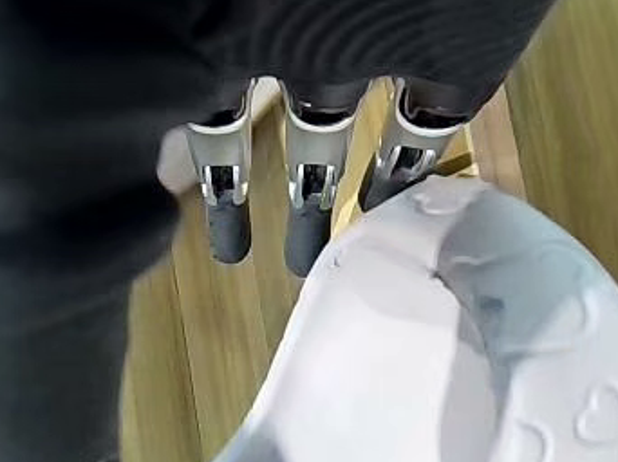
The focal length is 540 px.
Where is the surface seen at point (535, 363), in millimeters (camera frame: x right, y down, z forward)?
(40, 24, 98)

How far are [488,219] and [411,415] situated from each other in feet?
0.186

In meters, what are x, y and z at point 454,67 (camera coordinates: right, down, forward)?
(0.021, -0.024, 0.087)

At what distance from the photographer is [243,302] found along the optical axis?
0.261m

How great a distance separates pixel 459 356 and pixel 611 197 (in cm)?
17.1

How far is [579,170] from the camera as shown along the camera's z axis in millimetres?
278

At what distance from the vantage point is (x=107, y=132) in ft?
0.161

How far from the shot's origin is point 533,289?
106 millimetres

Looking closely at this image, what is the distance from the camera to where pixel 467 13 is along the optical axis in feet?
0.244

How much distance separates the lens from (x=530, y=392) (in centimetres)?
9.6

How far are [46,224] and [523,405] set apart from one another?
0.275 ft

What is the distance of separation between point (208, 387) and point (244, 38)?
263 millimetres

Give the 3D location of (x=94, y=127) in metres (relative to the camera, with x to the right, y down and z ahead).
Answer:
(-0.019, -0.009, 0.048)

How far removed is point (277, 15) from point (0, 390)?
50mm

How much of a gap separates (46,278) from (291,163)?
0.095 meters

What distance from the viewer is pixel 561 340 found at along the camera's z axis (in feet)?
0.327

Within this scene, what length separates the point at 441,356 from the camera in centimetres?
13.8

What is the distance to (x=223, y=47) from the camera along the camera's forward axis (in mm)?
63
